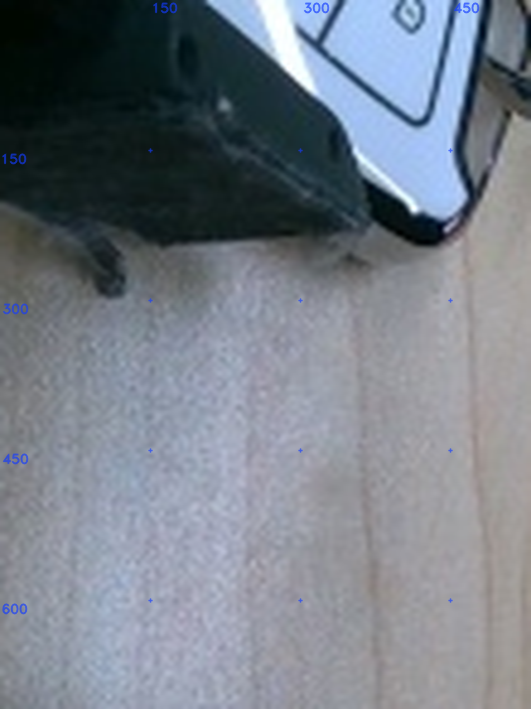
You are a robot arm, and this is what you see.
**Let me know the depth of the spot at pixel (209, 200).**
8.2 cm.

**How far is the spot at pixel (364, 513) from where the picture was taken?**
11.9 cm.

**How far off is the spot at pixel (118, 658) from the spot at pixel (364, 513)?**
3.2 cm.

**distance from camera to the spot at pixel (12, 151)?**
7.3 cm.

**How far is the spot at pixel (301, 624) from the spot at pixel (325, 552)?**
0.8 cm.

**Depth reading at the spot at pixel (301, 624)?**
11.4 cm.

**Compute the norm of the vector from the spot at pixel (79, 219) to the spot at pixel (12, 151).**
2.2 cm.

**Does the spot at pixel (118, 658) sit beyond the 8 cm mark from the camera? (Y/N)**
Y.

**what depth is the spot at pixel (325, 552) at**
11.6 cm.

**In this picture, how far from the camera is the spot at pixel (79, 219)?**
9.5 cm.

